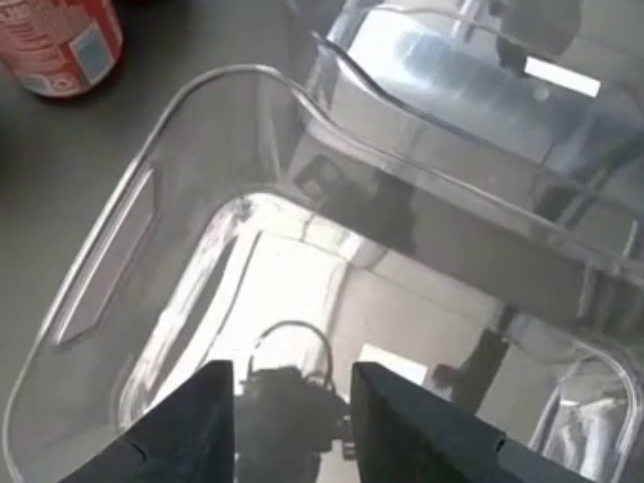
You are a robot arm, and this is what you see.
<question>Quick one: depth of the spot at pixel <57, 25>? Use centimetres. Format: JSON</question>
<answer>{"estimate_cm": 26.5}</answer>
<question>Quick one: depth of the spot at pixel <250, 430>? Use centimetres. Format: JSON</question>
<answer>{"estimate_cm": 29.3}</answer>
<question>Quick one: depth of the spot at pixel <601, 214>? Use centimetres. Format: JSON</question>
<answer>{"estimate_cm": 33.5}</answer>
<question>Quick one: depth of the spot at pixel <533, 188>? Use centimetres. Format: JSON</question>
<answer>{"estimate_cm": 33.5}</answer>
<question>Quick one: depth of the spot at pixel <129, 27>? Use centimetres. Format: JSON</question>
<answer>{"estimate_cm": 34.0}</answer>
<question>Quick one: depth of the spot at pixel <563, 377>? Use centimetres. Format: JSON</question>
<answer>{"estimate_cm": 31.3}</answer>
